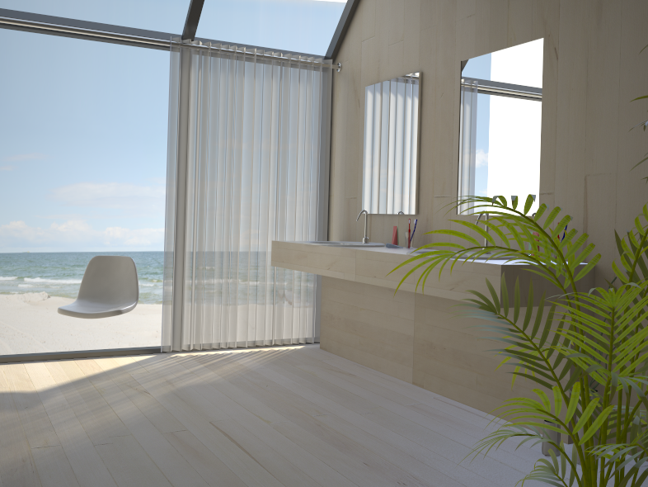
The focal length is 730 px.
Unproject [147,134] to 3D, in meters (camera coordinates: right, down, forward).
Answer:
(-3.56, -2.19, 14.75)

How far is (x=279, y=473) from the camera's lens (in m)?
2.73

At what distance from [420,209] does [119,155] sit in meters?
11.3

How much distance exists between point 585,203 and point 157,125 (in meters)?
12.6

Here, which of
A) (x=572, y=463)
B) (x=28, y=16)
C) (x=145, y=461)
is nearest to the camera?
(x=572, y=463)

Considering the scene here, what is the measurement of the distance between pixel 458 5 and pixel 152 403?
270cm

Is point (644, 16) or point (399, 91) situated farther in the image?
point (399, 91)

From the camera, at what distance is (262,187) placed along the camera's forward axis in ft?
16.9

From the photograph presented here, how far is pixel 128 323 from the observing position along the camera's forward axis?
583 inches

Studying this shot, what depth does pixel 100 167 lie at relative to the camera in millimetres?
14518

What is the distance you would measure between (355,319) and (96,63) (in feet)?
37.4

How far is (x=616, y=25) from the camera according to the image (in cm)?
307

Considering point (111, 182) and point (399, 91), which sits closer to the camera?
point (399, 91)

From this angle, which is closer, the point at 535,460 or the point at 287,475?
the point at 287,475

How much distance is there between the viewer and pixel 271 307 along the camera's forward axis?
5.19 metres

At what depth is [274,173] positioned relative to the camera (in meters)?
5.16

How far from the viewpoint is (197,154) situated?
16.1 feet

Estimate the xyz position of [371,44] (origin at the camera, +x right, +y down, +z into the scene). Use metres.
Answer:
(0.32, -1.36, 4.94)

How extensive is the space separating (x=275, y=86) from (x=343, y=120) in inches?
21.6

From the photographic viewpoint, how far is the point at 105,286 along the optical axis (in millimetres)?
4500

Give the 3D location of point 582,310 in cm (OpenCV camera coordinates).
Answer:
(112, 29, 315)

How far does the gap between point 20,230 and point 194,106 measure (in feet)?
34.2

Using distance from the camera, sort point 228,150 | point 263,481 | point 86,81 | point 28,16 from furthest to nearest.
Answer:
point 86,81 > point 228,150 > point 28,16 > point 263,481
